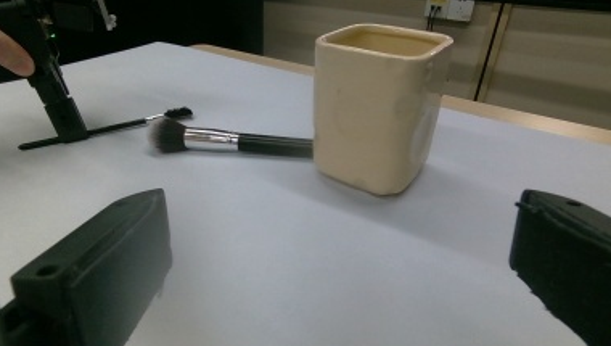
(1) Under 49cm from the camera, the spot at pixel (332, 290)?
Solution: Yes
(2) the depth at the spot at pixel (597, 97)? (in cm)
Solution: 120.9cm
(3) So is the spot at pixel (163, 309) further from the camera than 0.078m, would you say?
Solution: Yes
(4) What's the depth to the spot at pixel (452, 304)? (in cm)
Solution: 19.1cm
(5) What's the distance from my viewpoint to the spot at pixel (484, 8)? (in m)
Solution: 1.262m
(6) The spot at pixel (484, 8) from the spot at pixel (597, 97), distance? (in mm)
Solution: 500mm
